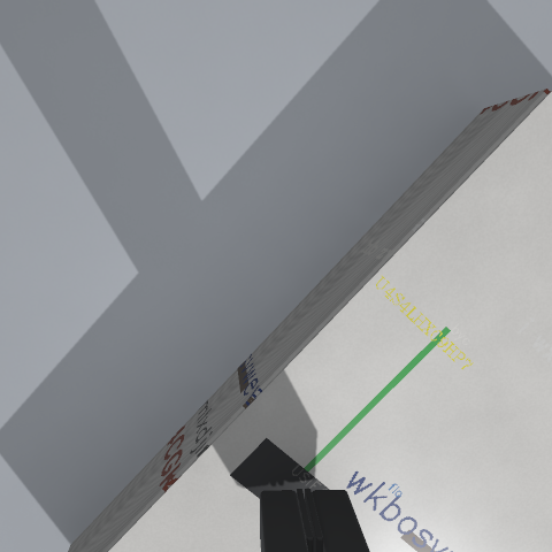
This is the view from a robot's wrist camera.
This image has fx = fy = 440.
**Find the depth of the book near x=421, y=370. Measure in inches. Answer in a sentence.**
The z-distance from the camera to the book near x=421, y=370 is 4.9 inches.

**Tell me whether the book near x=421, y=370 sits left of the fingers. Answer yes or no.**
No.

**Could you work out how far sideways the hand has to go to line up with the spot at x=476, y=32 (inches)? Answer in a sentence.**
For the fingers to line up with the spot at x=476, y=32, the hand should shift 2.2 inches to the right.

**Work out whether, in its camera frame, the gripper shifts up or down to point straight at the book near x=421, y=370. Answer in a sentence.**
Aiming the end effector at the book near x=421, y=370 requires, in the camera image, a move up.

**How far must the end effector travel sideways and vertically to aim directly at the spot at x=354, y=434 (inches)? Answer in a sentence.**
The lateral and vertical move bringing the gripper in line with the spot at x=354, y=434 is 0.6 inches to the right and 0.8 inches up.

